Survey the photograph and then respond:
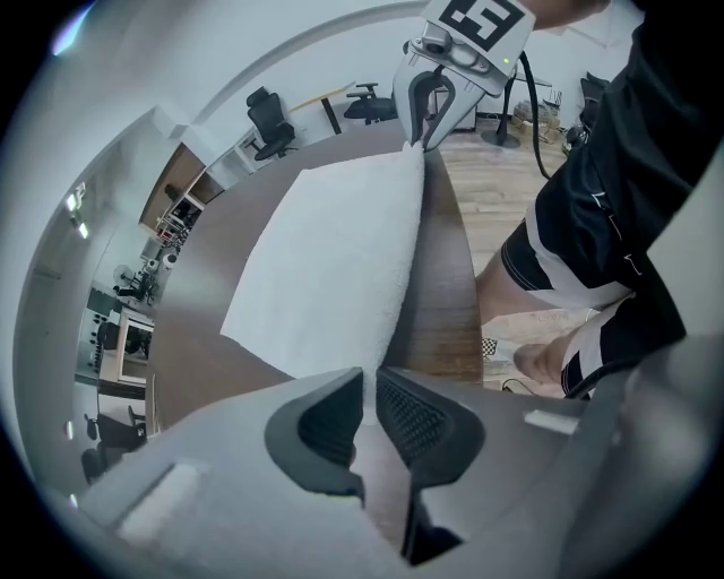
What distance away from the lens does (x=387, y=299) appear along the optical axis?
0.447ft

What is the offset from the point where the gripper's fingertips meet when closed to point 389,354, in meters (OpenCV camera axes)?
(0.011, 0.000, 0.015)

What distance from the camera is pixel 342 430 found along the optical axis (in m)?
0.073

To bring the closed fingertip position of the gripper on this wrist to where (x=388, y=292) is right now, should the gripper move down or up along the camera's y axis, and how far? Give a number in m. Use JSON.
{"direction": "up", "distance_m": 0.047}

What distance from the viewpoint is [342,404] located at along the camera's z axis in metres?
0.077

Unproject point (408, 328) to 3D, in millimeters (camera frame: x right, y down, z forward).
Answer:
(33, 33, 125)

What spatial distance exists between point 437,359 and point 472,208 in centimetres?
124.9

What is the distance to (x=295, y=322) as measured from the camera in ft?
0.517

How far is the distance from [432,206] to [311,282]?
14.6 centimetres

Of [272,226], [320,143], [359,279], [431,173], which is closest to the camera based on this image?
[359,279]

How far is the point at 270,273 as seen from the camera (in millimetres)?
197

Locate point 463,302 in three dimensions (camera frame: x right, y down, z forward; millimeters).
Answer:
(75, 14, 120)

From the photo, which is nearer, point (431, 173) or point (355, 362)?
point (355, 362)

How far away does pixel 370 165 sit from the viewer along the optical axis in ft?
0.715

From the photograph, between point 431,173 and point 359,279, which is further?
point 431,173

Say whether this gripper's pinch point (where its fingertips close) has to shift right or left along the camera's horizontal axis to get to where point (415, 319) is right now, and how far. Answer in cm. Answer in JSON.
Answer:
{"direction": "right", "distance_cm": 3.1}

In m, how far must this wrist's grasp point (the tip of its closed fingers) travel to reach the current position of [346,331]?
0.039

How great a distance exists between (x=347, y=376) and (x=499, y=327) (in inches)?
36.10

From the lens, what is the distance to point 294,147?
202.4 centimetres

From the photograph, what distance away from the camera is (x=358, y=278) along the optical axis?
0.150m

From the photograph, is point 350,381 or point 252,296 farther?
point 252,296

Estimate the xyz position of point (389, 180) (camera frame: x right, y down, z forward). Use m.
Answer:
(0.030, -0.127, 0.188)

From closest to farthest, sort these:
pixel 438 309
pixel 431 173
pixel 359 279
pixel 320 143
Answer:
pixel 438 309
pixel 359 279
pixel 431 173
pixel 320 143

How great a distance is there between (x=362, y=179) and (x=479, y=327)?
0.218 m

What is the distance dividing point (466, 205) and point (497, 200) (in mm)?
241

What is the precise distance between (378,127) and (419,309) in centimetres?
38.0

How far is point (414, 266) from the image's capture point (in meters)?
0.145
